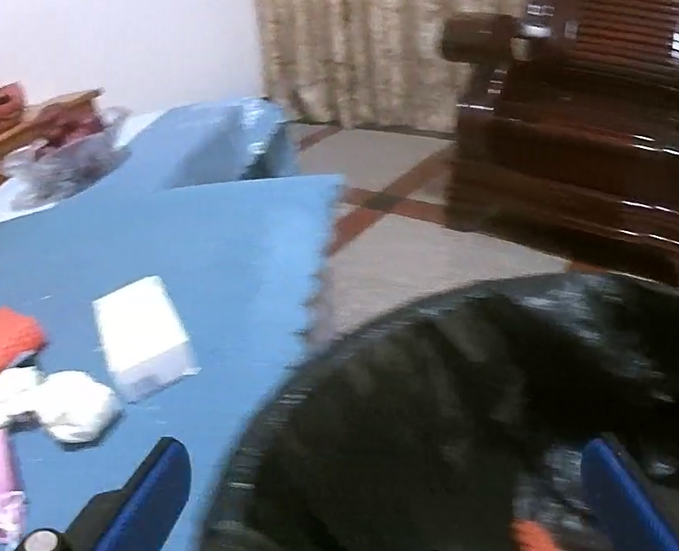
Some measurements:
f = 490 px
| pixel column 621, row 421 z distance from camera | 0.29 m |
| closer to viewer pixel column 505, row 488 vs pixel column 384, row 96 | Pixel column 505, row 488 |
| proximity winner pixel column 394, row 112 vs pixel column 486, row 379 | Pixel column 486, row 379 |
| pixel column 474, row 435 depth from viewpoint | 0.32 m |
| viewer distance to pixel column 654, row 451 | 0.27 m |
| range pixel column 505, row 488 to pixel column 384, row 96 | 2.25 m |
